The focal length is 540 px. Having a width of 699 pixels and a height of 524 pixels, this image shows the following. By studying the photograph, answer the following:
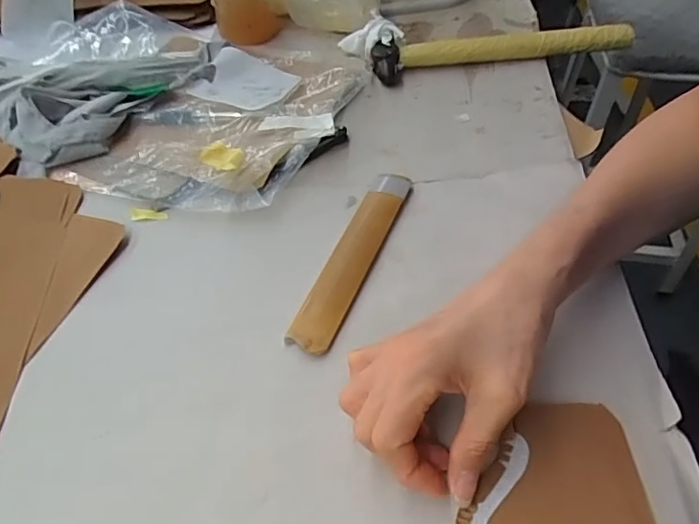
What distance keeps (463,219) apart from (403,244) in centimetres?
5.3

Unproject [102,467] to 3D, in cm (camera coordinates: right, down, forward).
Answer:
(-13.5, 11.2, 29.5)

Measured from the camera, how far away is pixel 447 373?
262 millimetres

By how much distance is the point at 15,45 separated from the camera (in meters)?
0.636

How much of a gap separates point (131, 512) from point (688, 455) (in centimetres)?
29.3

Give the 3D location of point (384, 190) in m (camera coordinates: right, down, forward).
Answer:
(0.028, -0.057, 0.434)

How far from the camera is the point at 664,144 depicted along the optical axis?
34.4cm

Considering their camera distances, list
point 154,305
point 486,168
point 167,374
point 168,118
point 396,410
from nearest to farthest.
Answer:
point 396,410 < point 167,374 < point 154,305 < point 486,168 < point 168,118

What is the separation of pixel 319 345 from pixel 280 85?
29.2 cm

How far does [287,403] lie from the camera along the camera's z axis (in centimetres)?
32.6

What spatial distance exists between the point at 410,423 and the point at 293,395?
93mm

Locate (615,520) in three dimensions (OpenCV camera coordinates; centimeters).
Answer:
(13.0, 12.6, 26.5)

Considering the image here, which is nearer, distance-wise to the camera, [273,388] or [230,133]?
[273,388]

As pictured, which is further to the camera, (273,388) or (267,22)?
(267,22)

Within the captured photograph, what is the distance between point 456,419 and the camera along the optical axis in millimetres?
305

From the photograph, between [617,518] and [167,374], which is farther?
[167,374]

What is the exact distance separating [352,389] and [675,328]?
236 millimetres

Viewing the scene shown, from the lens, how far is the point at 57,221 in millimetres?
431

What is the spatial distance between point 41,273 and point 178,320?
0.121 metres

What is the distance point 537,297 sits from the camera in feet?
0.902

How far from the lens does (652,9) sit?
3.414ft

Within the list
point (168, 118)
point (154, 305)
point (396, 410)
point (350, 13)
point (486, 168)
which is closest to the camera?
point (396, 410)

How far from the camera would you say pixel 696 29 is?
97.8 cm
